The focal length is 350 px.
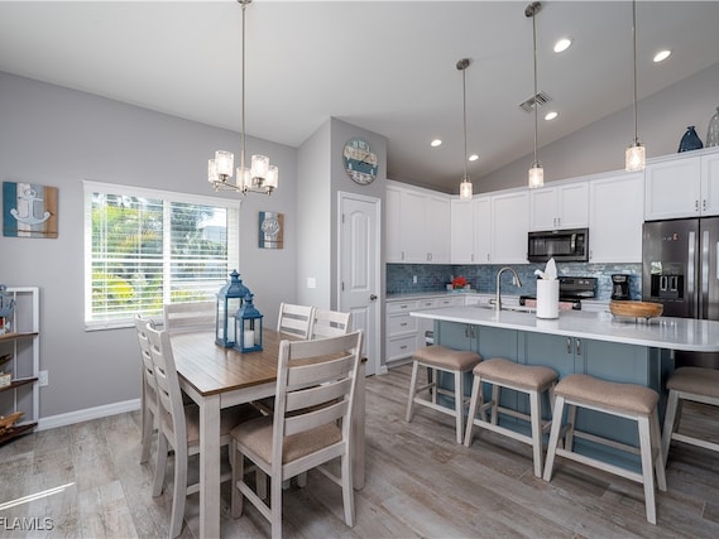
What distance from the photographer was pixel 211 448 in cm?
150

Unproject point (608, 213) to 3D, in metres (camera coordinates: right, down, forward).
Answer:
(2.96, -0.66, 4.01)

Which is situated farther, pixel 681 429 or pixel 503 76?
pixel 503 76

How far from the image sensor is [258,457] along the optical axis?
1585mm

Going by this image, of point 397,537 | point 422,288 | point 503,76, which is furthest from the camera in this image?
point 422,288

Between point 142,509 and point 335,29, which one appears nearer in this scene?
point 142,509

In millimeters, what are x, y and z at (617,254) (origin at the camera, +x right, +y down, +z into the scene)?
(3014, -178, 3938)

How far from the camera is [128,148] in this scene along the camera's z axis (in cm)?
313

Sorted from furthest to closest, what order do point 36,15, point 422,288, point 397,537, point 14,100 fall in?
1. point 422,288
2. point 14,100
3. point 36,15
4. point 397,537

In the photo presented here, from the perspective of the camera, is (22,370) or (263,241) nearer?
(22,370)

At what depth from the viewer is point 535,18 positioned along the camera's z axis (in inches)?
110

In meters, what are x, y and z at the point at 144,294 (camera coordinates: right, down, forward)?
(-1.99, 0.23, 3.28)

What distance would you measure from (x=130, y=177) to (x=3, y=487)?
7.70 feet

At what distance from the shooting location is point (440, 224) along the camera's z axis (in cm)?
520

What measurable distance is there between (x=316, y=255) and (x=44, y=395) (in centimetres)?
256

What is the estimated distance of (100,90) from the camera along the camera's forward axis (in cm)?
294

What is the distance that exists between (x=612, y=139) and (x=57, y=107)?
592 cm

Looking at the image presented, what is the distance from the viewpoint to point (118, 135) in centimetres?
308

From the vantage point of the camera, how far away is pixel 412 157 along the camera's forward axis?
4.88 meters

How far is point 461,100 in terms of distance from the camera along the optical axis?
3765 mm

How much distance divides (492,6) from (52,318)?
13.9 feet

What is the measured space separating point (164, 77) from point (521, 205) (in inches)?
171

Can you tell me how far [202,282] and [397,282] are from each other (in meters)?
2.64
